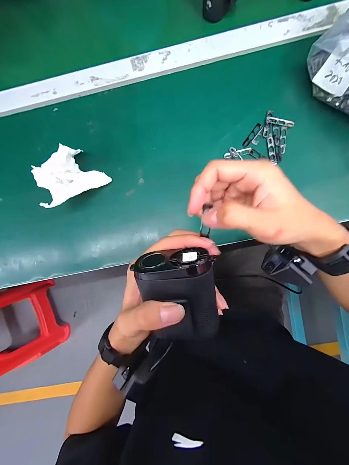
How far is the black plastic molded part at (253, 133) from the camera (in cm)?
29.4
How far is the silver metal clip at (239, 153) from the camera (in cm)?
29.5
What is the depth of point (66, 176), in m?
0.268
